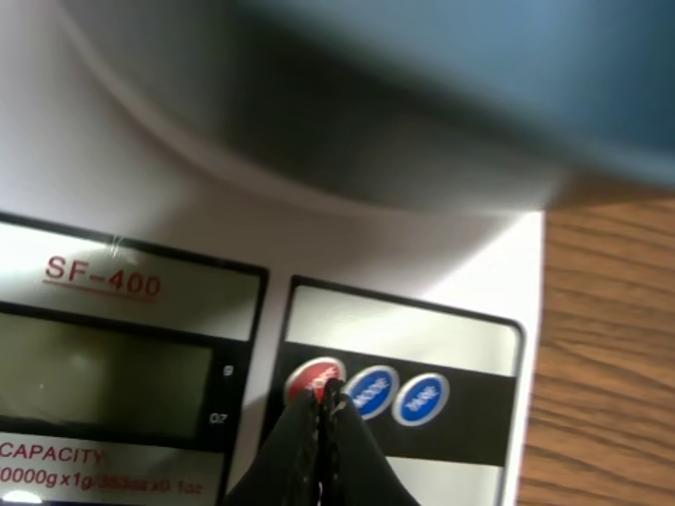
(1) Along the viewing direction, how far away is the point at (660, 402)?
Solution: 17.1 centimeters.
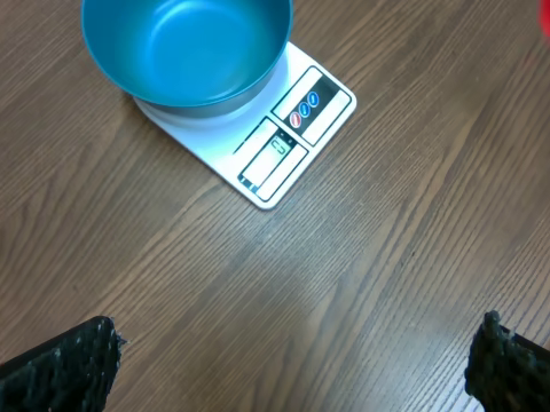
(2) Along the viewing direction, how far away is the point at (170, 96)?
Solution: 35.3 centimeters.
